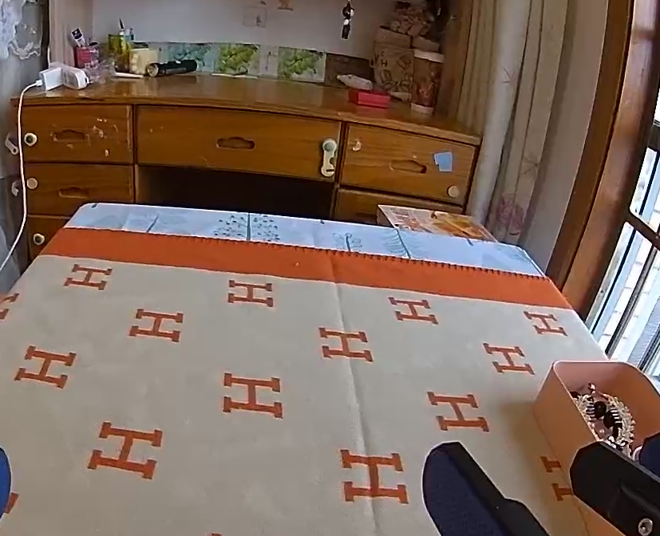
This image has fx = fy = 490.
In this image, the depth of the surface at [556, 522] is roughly 30.4 cm.
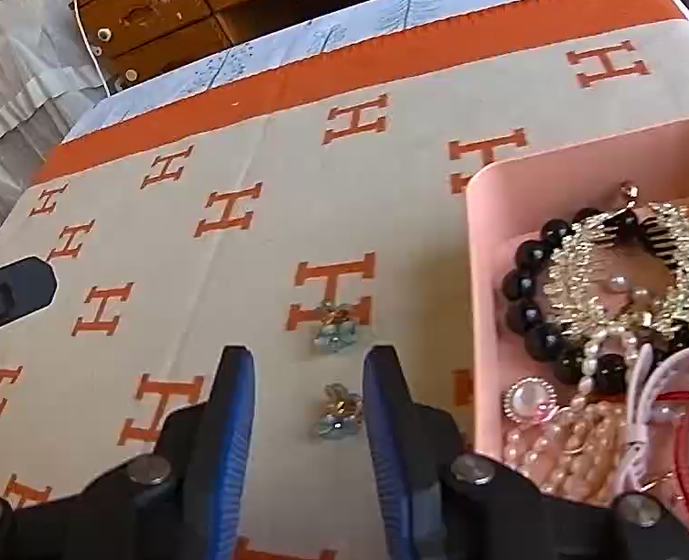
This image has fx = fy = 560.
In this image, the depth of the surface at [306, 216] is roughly 33.0 cm.
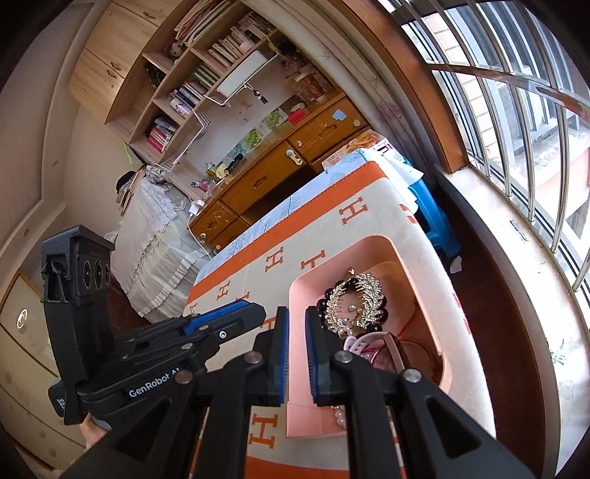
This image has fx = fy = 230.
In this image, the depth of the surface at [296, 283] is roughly 26.5 cm.
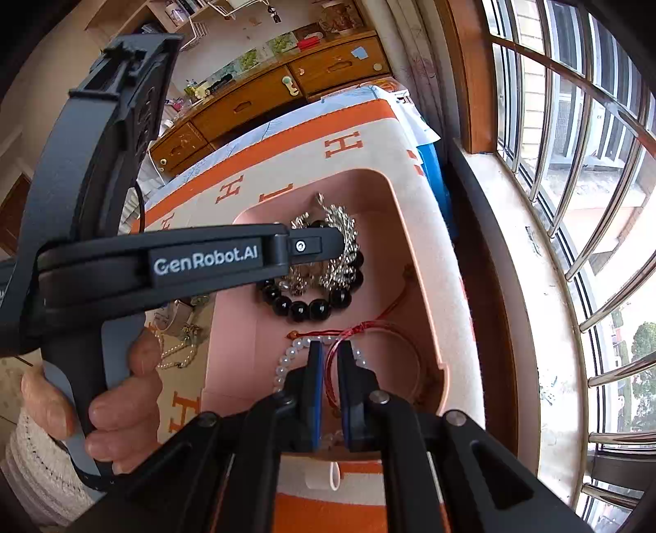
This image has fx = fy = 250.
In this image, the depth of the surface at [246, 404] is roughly 14.9 cm.
